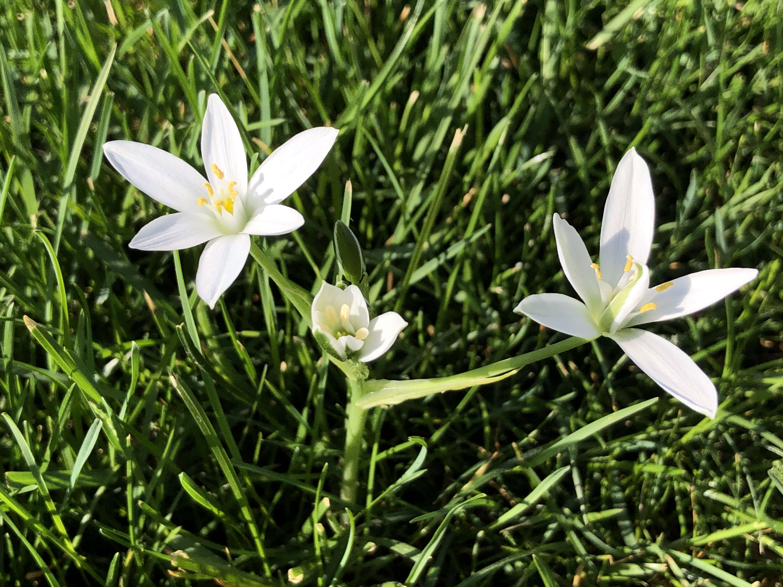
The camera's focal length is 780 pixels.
What depth would a depth sensor at the camera report for the white flower petal located at column 627, row 217? Tell me briefly. Estimated at 5.3 inches.
distance camera the narrow white petal tip located at column 669, row 369
Answer in a sentence. The camera is 4.7 inches from the narrow white petal tip located at column 669, row 369.
The green leaf located at column 88, row 118 nearer to the lens than the green stem located at column 459, row 380? Answer yes or no. No.
Say the depth of the star of bethlehem flower located at column 632, row 289. Tell me briefly. Somewhere near 4.8 inches.
Compute the depth of the flower stalk located at column 352, row 440 in camera coordinates. Tell me briefly. Roughly 5.4 inches from the viewpoint.
closer one? the surface at column 620, row 220 / the surface at column 14, row 0
Answer in a sentence. The surface at column 620, row 220 is closer to the camera.
Straight-line distance, the green leaf located at column 88, row 118 to the star of bethlehem flower located at column 632, row 289? Tell me briefly. approx 4.0 inches
Compute the norm of the vector from the surface at column 234, row 249 to the green stem located at column 459, row 380. Answer in a sentence. My estimate is 1.6 inches.
